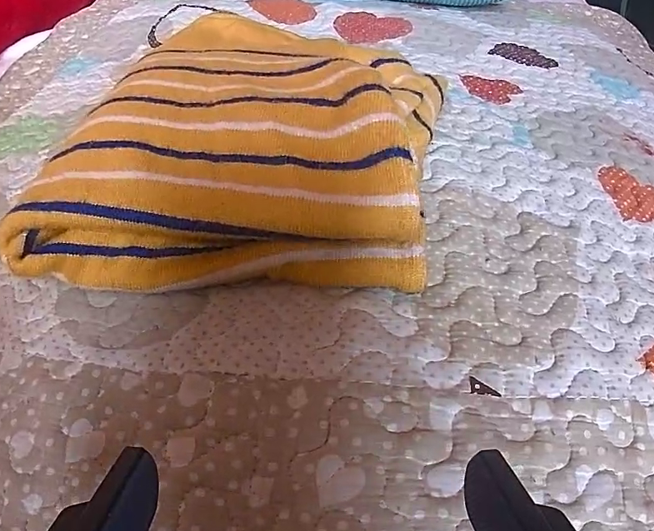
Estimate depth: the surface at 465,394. 19 centimeters.
